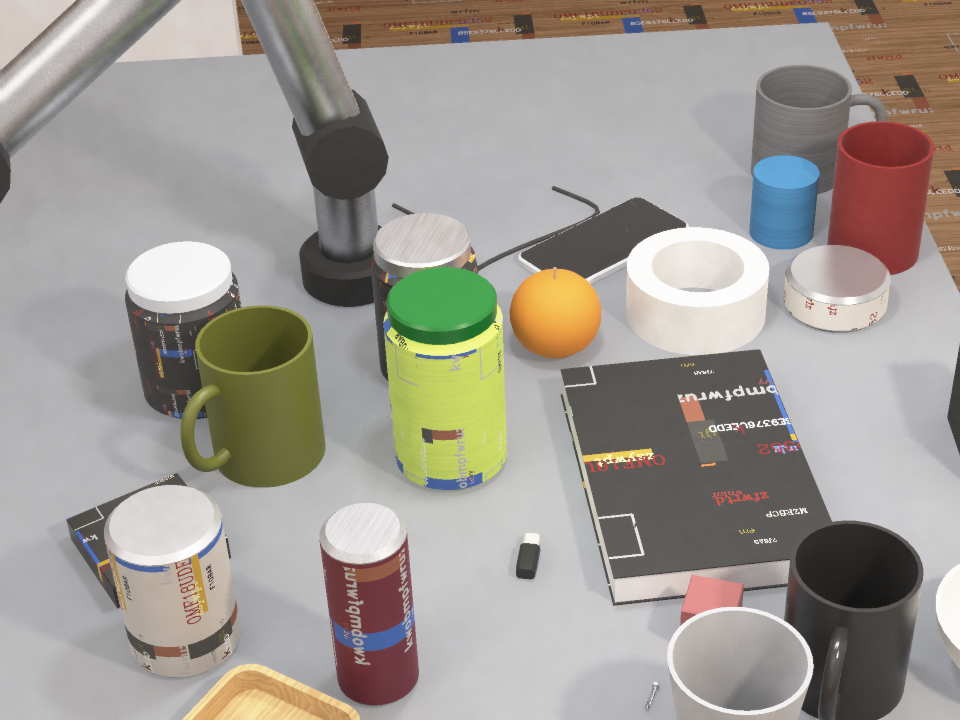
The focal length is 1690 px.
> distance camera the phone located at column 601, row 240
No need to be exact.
1486 mm.
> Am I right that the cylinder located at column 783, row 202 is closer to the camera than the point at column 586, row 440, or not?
No.
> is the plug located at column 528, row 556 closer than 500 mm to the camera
No.
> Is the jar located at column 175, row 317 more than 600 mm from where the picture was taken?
Yes.
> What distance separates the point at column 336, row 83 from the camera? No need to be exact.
1328 mm.
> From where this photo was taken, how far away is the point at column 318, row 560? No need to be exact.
1188 mm.
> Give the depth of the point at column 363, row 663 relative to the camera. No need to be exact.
1051 mm.
